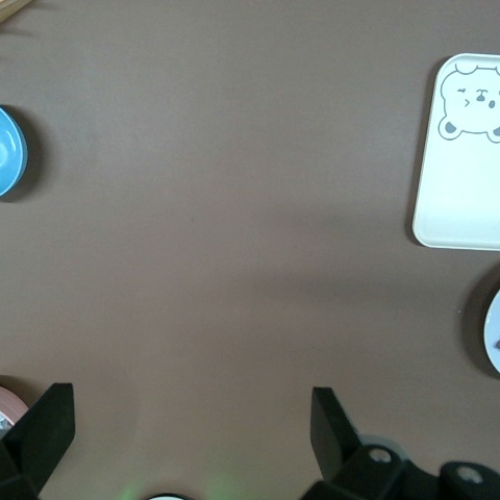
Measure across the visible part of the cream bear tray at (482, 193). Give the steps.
Physical size ~ 27.1 cm
Opposite edges: (480, 249), (489, 56)
Size in pixels = sqrt((489 - 480)**2 + (249 - 56)**2) = 193 px
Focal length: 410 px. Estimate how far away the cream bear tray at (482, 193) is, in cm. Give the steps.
Depth = focal length * physical size / size in pixels = 410 * 27.1 / 193 = 57.6 cm
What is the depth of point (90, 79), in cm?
55.0
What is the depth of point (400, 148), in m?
0.573
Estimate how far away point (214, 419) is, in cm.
66.0
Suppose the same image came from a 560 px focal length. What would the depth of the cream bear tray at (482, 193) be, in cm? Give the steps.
Depth = focal length * physical size / size in pixels = 560 * 27.1 / 193 = 78.6 cm
